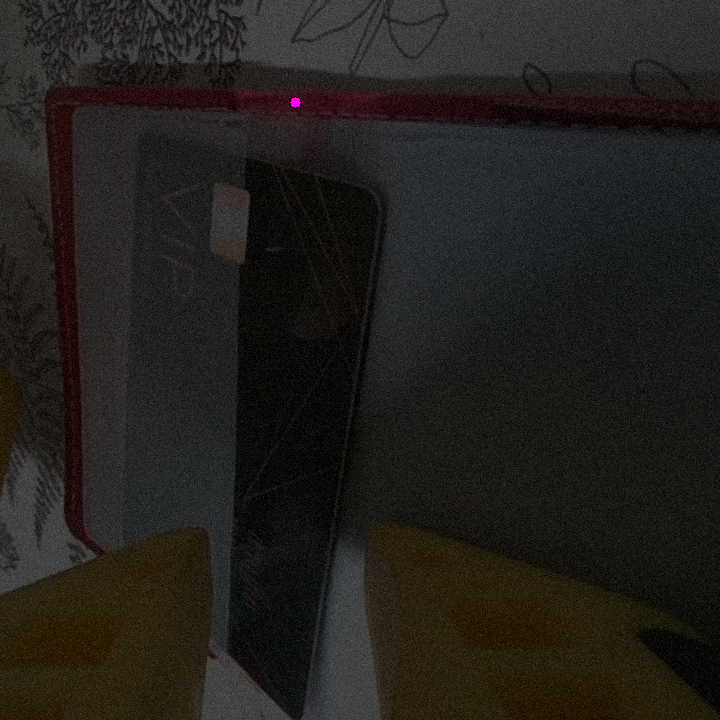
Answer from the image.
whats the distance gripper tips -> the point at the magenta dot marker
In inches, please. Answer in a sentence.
The distance separating the point at the magenta dot marker from the fingertips is 2.5 in.

